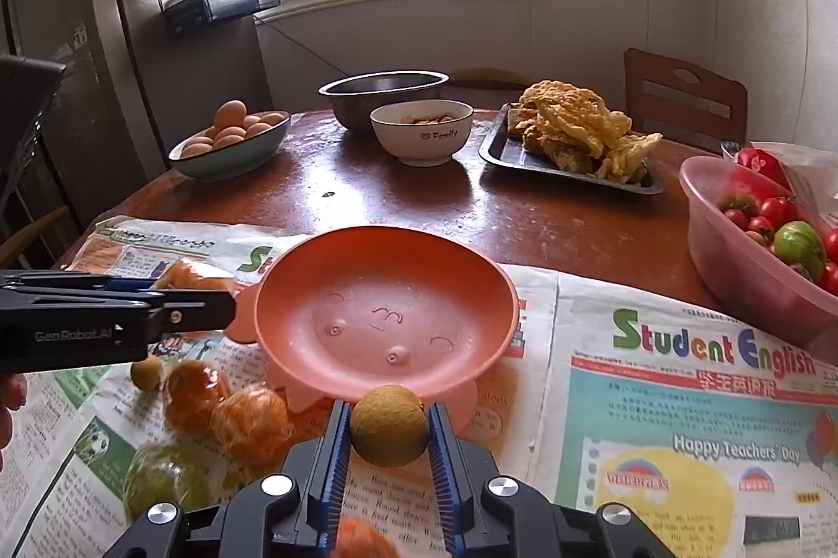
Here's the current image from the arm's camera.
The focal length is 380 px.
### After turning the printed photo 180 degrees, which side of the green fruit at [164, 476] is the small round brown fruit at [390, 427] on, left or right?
left

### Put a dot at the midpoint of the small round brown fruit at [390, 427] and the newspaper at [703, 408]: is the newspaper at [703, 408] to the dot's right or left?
right

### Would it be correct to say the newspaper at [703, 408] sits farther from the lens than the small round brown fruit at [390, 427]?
yes

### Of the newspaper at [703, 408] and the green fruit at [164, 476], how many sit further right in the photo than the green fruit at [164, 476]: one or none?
one

